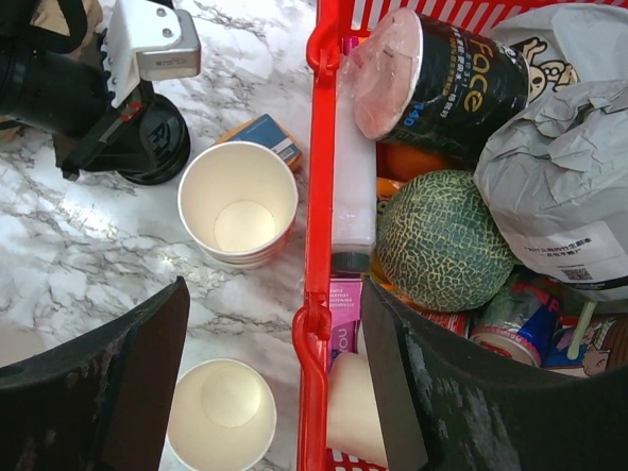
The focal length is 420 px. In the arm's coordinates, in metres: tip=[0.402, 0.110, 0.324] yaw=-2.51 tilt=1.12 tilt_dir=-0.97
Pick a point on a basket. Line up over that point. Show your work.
Basket: at (353, 5)
Spot straight below the gripper: (270, 327)
Error right in the picture ≈ 0.073 m
Error up in the picture ≈ 0.270 m
Picture right, in the arm's axes = (cos(yaw), sin(yaw)) = (cos(-2.51), sin(-2.51)) = (-0.807, -0.590)
Picture up, in the arm's axes = (-sin(yaw), cos(yaw)) = (0.590, -0.807)
Move = error right × picture right + error up × picture up = 0.073 × (-0.807, -0.590) + 0.270 × (0.590, -0.807) = (0.100, -0.261) m
Goal = tip + move = (0.402, 0.110) + (0.100, -0.261) = (0.502, -0.151) m
Length of the move = √(0.100² + (-0.261)²) = 0.280 m
Already lined up (within 0.02 m)? 0.280 ≥ 0.02, so no
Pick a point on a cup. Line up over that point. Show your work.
Cup: at (237, 200)
Spot straight below the gripper: (270, 327)
Error right in the picture ≈ -0.033 m
Error up in the picture ≈ 0.121 m
Picture right, in the arm's axes = (cos(yaw), sin(yaw)) = (cos(-2.51), sin(-2.51)) = (-0.807, -0.590)
Picture up, in the arm's axes = (-sin(yaw), cos(yaw)) = (0.590, -0.807)
Move = error right × picture right + error up × picture up = -0.033 × (-0.807, -0.590) + 0.121 × (0.590, -0.807) = (0.098, -0.078) m
Goal = tip + move = (0.402, 0.110) + (0.098, -0.078) = (0.500, 0.032) m
Length of the move = √(0.098² + (-0.078)²) = 0.125 m
Already lined up (within 0.02 m)? 0.125 ≥ 0.02, so no
